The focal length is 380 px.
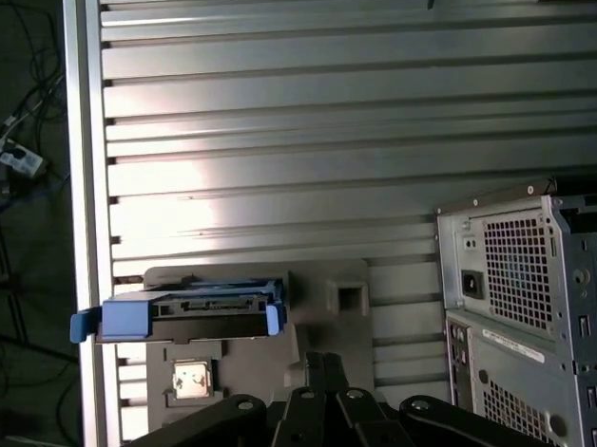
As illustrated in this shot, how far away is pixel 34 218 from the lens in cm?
116.8

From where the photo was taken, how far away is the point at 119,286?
1.205 ft

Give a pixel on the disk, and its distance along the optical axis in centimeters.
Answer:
(189, 313), 21.5 centimeters

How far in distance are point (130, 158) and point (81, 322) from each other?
0.217 metres

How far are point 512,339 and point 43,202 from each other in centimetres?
132.8

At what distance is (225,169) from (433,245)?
221 millimetres

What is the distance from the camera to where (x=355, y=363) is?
36.4 centimetres

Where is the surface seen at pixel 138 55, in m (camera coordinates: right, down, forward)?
(-0.162, -0.171, 0.380)

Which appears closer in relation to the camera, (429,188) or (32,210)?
(429,188)

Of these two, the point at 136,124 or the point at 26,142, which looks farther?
the point at 26,142

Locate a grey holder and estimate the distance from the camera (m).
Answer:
[322,319], 0.365 m

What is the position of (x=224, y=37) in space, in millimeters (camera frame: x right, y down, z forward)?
(-75, -190, 383)

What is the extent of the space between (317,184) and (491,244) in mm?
165

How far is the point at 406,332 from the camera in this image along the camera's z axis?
0.371m

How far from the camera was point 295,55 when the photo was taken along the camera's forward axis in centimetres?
38.3

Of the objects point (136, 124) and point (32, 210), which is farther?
point (32, 210)

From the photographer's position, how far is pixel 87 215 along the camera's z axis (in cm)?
37.1

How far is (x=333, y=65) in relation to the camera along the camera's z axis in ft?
1.260

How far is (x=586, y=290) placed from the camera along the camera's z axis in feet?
0.667
